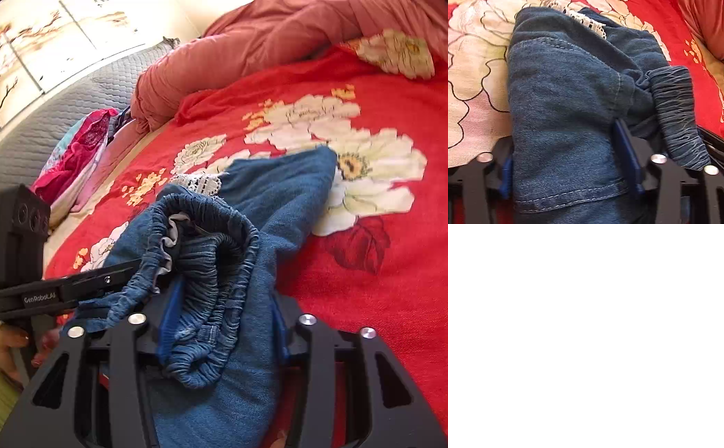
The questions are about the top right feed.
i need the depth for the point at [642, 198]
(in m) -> 0.072 m
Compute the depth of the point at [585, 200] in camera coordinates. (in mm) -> 84 mm
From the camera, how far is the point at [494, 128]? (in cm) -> 10.2 cm
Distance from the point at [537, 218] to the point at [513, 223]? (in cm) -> 2.0 cm
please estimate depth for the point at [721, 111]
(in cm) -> 32.4 cm
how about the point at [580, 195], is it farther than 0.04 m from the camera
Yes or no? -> yes
